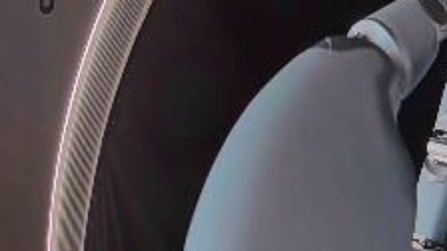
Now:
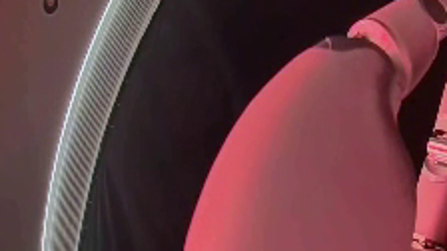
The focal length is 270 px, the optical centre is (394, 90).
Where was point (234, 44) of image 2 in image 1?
[232, 31]
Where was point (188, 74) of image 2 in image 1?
[187, 64]
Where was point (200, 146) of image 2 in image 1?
[201, 134]
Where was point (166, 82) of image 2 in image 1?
[165, 74]
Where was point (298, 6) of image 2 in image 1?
out of view
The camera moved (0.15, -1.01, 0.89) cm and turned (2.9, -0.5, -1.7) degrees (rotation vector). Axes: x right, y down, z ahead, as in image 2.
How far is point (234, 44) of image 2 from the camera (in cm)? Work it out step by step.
Match in image 1: (232, 31)
Lens distortion: too large to triangulate
Depth ≈ 81.1 cm
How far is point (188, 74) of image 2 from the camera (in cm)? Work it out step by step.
Match in image 1: (187, 64)
Lens distortion: too large to triangulate
Depth ≈ 82.6 cm
